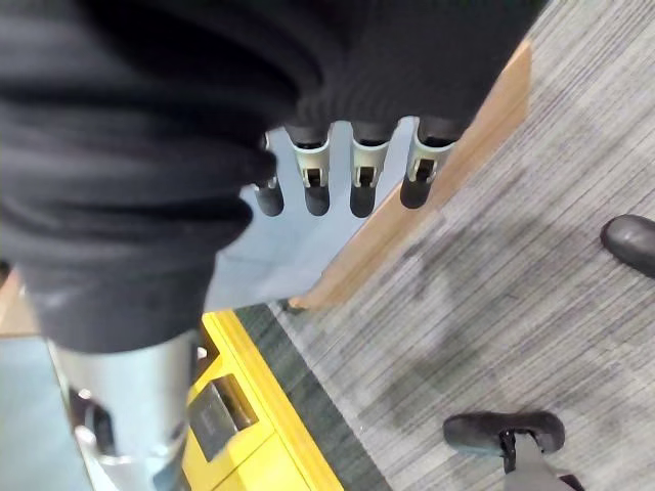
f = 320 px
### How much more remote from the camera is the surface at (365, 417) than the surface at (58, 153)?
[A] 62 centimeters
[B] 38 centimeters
A

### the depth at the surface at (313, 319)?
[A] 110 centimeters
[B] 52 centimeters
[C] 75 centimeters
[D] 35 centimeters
C

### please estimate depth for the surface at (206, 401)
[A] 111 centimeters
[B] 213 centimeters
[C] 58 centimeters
C

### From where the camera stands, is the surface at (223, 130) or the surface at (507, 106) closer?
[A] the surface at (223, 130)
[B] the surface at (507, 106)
A

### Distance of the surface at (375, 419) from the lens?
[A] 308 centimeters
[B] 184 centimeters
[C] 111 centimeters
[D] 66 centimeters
D

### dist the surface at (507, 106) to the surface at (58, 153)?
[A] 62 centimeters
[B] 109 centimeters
A

